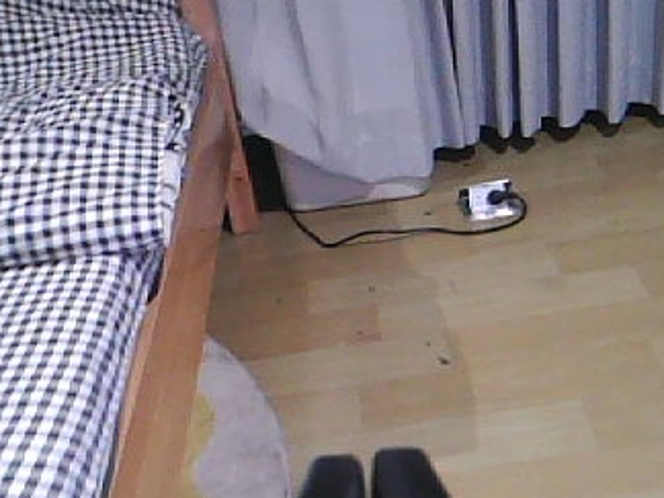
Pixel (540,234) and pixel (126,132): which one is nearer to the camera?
pixel (126,132)
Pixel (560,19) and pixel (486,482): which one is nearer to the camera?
pixel (486,482)
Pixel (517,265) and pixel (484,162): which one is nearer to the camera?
pixel (517,265)
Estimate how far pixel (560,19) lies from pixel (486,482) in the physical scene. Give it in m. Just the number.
1.23
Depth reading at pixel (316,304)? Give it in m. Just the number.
1.95
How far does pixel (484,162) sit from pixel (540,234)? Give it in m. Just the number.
0.39
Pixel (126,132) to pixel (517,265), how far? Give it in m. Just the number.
0.91
